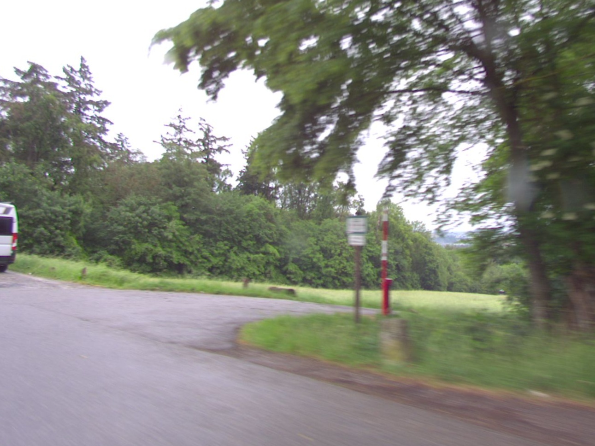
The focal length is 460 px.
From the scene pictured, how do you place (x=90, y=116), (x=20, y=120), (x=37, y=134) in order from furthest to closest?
1. (x=90, y=116)
2. (x=37, y=134)
3. (x=20, y=120)

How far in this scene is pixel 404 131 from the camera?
469 inches

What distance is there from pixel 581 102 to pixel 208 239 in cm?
6555

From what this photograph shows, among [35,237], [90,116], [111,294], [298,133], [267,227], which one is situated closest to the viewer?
[298,133]

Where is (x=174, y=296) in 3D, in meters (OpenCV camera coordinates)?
(-3.42, 1.99, 13.37)

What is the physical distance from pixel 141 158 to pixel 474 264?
58492 millimetres

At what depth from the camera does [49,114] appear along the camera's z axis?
6077 cm

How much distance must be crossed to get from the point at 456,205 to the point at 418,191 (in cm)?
188

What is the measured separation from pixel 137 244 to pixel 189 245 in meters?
7.94

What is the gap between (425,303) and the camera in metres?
23.0

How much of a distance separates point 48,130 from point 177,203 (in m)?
18.0

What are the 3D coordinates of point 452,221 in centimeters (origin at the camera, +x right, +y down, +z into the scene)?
(479, -4, 1378)

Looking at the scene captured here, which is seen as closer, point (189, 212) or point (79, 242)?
point (79, 242)

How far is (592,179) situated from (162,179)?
7197 centimetres

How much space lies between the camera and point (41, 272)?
1735 cm

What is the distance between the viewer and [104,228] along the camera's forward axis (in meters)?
64.5

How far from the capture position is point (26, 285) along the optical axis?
14.8m

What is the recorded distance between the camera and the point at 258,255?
75.7m

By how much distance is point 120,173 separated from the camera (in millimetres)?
62713

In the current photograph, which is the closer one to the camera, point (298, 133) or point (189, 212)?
point (298, 133)

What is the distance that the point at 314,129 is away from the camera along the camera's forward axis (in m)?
7.99

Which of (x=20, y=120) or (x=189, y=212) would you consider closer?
(x=20, y=120)

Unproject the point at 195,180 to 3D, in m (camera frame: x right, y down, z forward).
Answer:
(-14.57, -6.02, 68.40)
